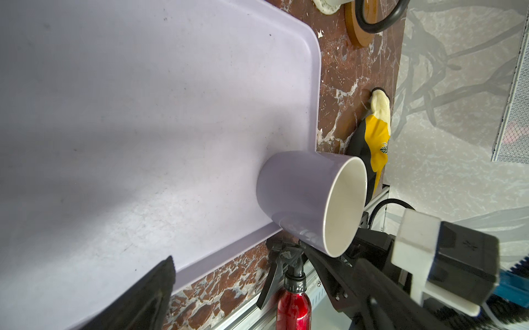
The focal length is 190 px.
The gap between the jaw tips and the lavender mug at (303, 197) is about 8cm.
